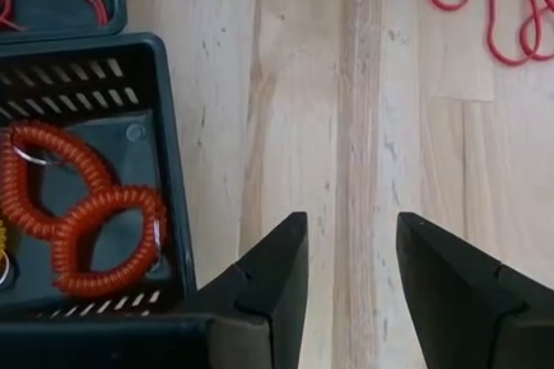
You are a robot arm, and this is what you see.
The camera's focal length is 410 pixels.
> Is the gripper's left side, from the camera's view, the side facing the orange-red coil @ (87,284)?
yes
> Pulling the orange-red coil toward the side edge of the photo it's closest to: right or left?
left
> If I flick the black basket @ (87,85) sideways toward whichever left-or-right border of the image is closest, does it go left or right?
left
